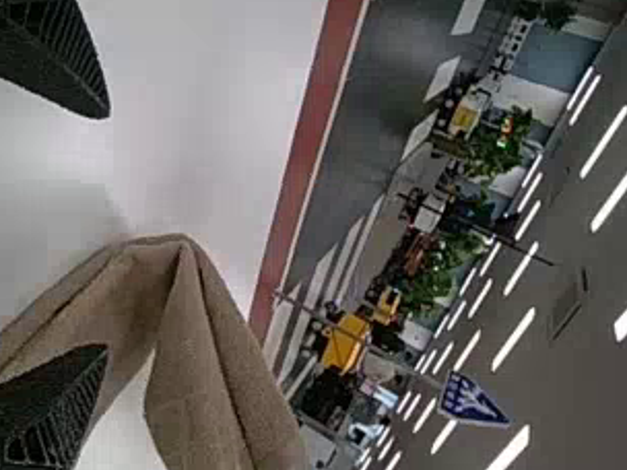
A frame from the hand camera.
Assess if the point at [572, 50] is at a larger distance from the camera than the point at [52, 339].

yes

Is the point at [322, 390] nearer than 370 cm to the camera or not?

no

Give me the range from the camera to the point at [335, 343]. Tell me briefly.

Depth: 593 cm.

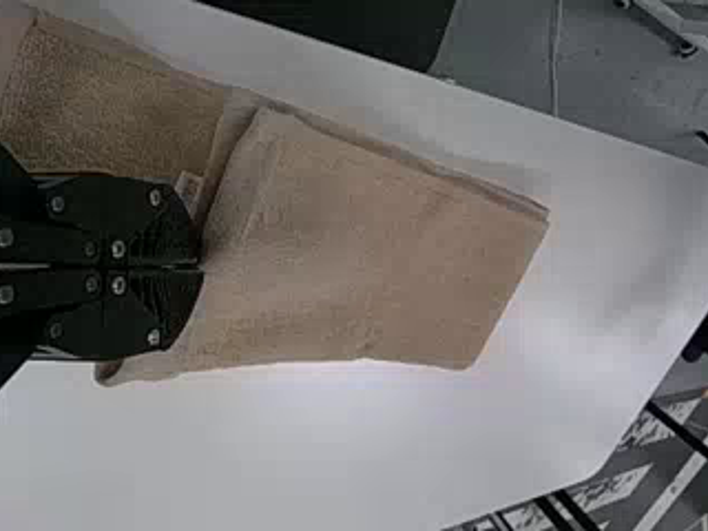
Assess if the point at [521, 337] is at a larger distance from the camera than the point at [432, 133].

yes

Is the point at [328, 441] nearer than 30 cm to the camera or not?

no

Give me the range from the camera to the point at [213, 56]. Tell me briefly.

Depth: 27 cm.

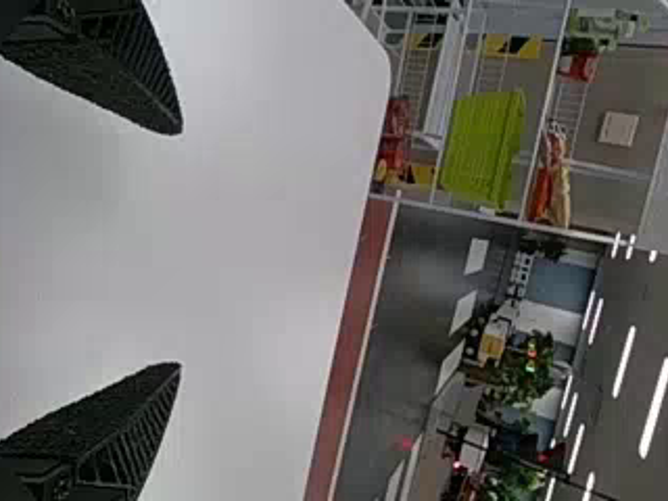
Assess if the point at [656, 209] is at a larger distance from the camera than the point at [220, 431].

yes

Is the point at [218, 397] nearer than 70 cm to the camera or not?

yes

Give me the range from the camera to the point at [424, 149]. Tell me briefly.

Depth: 199 cm.

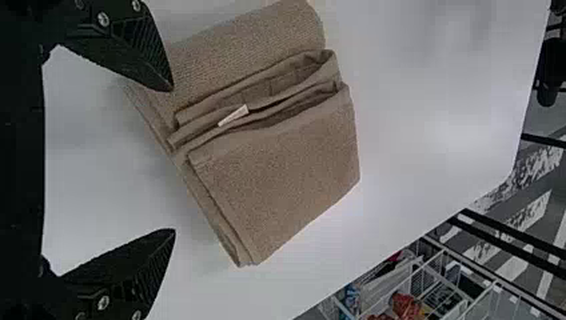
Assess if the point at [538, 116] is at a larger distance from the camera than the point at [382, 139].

yes

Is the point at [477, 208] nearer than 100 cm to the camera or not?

no

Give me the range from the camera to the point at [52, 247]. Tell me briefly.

Depth: 23 cm.

